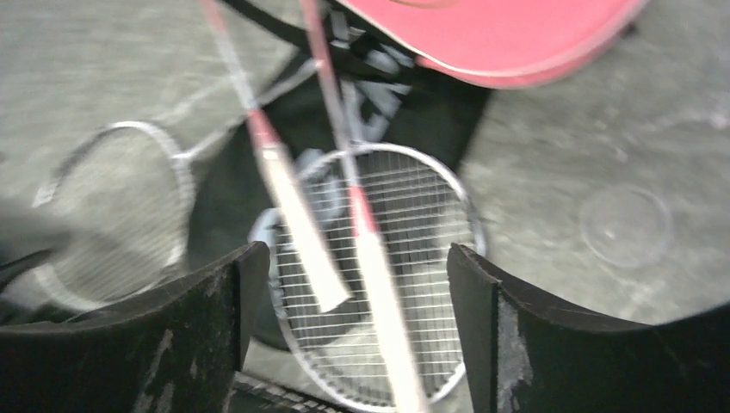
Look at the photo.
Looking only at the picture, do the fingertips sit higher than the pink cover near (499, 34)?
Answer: No.
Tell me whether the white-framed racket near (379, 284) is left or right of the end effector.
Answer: Right, no doubt.
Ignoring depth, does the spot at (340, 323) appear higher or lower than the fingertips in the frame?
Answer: In the frame, the spot at (340, 323) appears lower than the fingertips.
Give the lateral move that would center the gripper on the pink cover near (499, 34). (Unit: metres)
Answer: 0.104 metres to the right, approximately.
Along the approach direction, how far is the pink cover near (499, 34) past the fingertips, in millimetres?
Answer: The pink cover near (499, 34) is 205 millimetres ahead.
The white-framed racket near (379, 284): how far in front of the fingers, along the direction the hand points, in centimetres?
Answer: Something like 7.1 centimetres.
